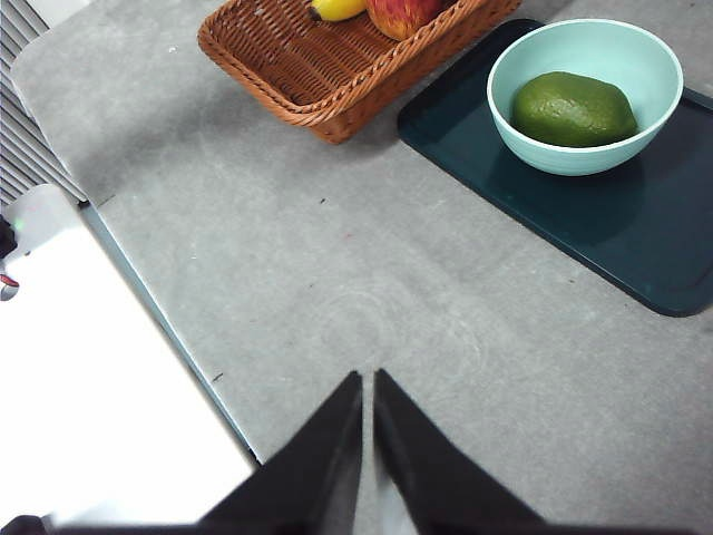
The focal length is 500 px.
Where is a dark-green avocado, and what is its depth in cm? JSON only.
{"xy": [574, 108], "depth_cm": 33.1}
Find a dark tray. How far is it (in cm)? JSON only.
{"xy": [623, 233], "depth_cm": 33.4}
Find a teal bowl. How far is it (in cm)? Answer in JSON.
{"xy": [658, 61], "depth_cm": 33.2}
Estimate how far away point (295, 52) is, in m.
0.498
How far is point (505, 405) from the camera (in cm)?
30.4
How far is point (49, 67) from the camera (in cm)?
60.4
